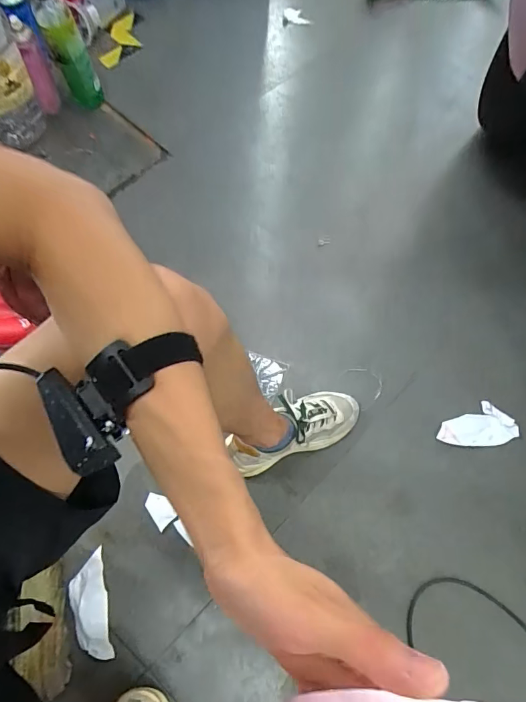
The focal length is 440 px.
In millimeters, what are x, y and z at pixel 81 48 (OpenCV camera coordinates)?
(-401, -642, 1136)

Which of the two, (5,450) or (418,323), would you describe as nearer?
(5,450)

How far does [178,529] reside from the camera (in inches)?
28.83

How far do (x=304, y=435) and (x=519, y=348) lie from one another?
1.709ft

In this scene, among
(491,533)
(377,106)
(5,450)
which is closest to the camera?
(5,450)

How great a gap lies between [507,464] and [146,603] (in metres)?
0.724

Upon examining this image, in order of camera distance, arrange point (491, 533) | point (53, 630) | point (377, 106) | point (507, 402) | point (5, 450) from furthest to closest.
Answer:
point (377, 106) > point (507, 402) > point (491, 533) > point (53, 630) > point (5, 450)

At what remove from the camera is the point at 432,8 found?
1526 millimetres

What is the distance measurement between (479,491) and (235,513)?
73.1 centimetres

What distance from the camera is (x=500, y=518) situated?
76.6 cm

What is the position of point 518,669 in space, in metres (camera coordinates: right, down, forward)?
(0.430, 0.539, 0.630)

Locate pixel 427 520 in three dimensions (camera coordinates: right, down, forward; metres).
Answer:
(0.315, 0.333, 0.775)

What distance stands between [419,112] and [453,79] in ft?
0.456

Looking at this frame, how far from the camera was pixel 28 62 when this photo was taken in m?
1.138

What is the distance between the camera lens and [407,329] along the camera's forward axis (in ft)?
3.116

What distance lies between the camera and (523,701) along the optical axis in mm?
601

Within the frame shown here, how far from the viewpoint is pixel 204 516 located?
9.49 inches

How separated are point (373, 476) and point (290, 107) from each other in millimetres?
983

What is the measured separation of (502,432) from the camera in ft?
2.776

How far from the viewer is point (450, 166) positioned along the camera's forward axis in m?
1.181

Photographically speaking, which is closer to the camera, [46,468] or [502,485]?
[46,468]

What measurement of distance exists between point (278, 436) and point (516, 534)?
48.9 centimetres
